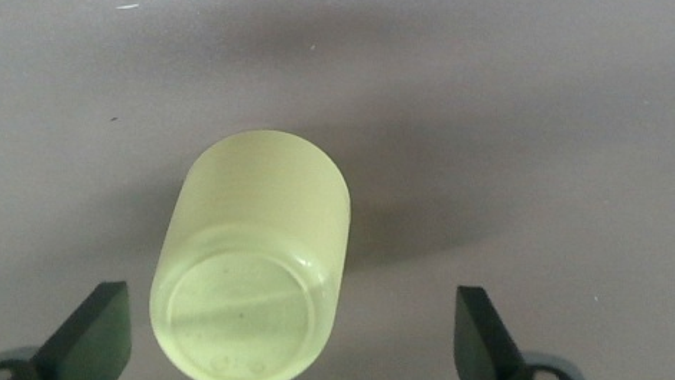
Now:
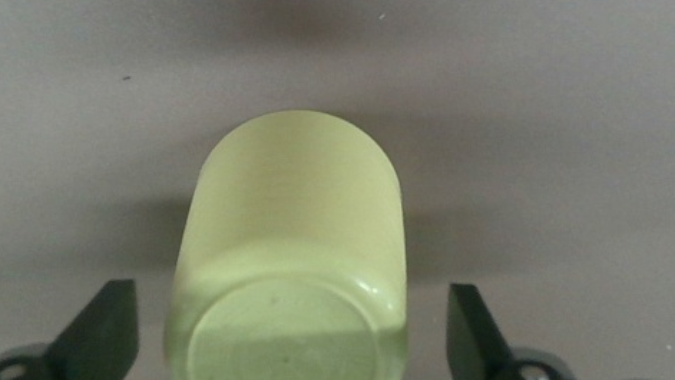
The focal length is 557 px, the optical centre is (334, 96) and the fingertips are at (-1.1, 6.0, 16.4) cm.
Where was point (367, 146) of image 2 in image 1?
[311, 154]
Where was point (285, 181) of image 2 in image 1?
[238, 183]
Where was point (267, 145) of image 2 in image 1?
[229, 160]
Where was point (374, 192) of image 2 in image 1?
[313, 188]
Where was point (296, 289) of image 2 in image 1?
[244, 262]
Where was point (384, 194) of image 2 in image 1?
[324, 189]
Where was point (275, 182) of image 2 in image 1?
[230, 185]
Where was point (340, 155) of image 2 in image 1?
[284, 162]
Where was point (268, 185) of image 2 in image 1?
[224, 187]
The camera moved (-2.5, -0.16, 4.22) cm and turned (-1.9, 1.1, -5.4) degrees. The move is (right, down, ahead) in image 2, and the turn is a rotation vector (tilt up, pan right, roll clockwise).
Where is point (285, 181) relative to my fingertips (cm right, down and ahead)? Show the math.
Match in image 1: (238, 183)
Lens distortion: small
Without the rotation = (238, 183) rotated by (1.9, -1.1, 5.4) degrees = (221, 155)
Shift in x = 221 − 285 = -64 px
Pixels from centre = 221 − 334 = -113 px
Depth = (focal length × move right − pixels from centre × move ahead) ÷ shift = (557 × (-2.5) − (-113) × 4.22) ÷ (-64) = (-1392.5 − (-476.86)) ÷ (-64) = -915.64 ÷ (-64) = 14.3 cm
Right of the camera = (x − centre x) × depth ÷ focal length = (285 − 334) × 14.3 ÷ 557 = -1.3 cm
Down from the camera = (y − centre y) × depth ÷ focal length = (181 − 96) × 14.3 ÷ 557 = 2.2 cm
From the fingertips = (right, down, depth) − fingertips = (-1.3, 2.2, 14.3) − (-1.1, 6.0, 16.4) = (-0.2, -3.8, -2.1) cm
Would the fingertips close on that exact spot? no
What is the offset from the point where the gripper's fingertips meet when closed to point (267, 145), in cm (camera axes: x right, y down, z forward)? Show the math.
Match in image 1: (229, 160)
Lens distortion: small
Without the rotation = (229, 160) rotated by (1.9, -1.1, 5.4) degrees = (214, 131)
Shift in x = 214 − 267 = -53 px
Pixels from centre = 214 − 334 = -120 px
Depth = (focal length × move right − pixels from centre × move ahead) ÷ shift = (557 × (-2.5) − (-120) × 4.22) ÷ (-53) = (-1392.5 − (-506.4)) ÷ (-53) = -886.1 ÷ (-53) = 16.7 cm
Right of the camera = (x − centre x) × depth ÷ focal length = (267 − 334) × 16.7 ÷ 557 = -2.0 cm
Down from the camera = (y − centre y) × depth ÷ focal length = (145 − 96) × 16.7 ÷ 557 = 1.5 cm
From the fingertips = (right, down, depth) − fingertips = (-2.0, 1.5, 16.7) − (-1.1, 6.0, 16.4) = (-0.9, -4.5, 0.3) cm
Would the fingertips close on that exact spot? no
